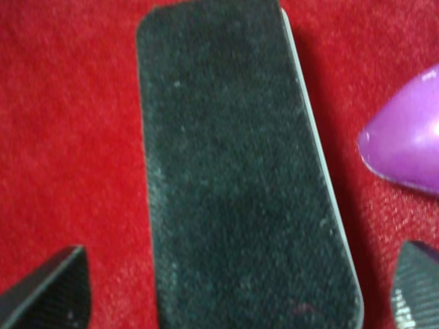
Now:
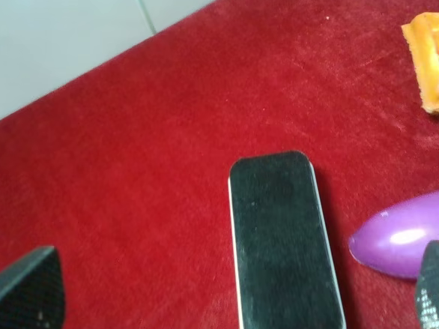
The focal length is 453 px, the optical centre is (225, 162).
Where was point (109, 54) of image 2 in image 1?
out of view
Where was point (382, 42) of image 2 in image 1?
out of view
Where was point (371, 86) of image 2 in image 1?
out of view
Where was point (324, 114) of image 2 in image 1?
out of view
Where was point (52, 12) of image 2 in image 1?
out of view
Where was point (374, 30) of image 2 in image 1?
out of view
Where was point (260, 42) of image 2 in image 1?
out of view
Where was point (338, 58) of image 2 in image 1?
out of view
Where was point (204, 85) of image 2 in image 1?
out of view
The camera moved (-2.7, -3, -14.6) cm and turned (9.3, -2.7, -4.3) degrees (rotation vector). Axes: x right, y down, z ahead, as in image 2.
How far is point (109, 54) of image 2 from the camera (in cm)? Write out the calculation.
Same point in image 1: out of view, so can't triangulate
Depth ≈ 51.7 cm
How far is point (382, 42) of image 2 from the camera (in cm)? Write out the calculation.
Same point in image 1: out of view, so can't triangulate
Depth ≈ 44.9 cm
